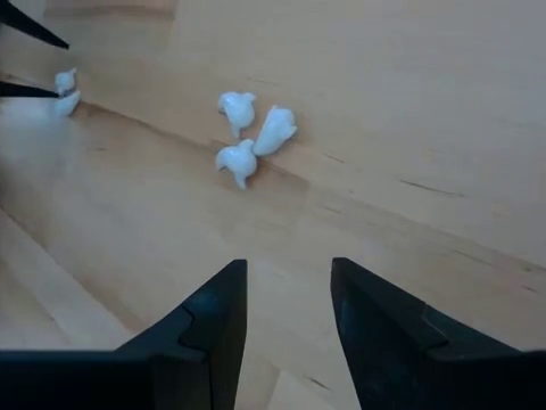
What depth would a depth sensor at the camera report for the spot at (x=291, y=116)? 0.182 metres
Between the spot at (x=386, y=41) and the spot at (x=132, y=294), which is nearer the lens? the spot at (x=386, y=41)
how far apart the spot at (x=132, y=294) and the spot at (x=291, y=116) 0.163 metres
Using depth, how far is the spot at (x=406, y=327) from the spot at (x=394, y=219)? 0.097 metres
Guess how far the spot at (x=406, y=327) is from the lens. 0.066 metres
